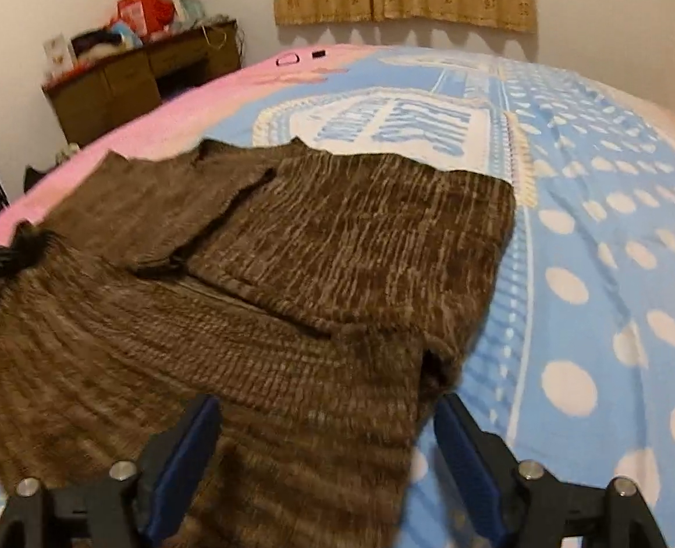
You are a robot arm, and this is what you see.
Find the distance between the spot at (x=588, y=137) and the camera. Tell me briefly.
36.0 cm.
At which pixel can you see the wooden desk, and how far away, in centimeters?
(x=144, y=79), 139.1 cm
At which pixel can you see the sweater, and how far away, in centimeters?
(x=336, y=236), 20.2 cm
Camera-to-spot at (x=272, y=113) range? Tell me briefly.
The depth is 44.8 cm.
